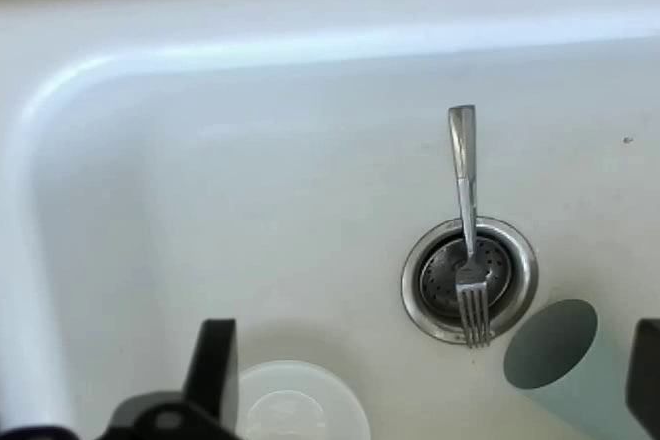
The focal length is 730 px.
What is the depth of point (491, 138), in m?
0.551
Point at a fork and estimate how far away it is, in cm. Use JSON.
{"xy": [469, 225], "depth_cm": 57.4}
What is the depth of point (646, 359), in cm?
15.3
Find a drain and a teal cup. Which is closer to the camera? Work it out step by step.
Drain: pixel (441, 280), depth ≈ 59.1 cm
Teal cup: pixel (586, 389), depth ≈ 53.2 cm
Compare the depths: 53.2 < 59.1
Closer: teal cup
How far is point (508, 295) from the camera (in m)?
0.594
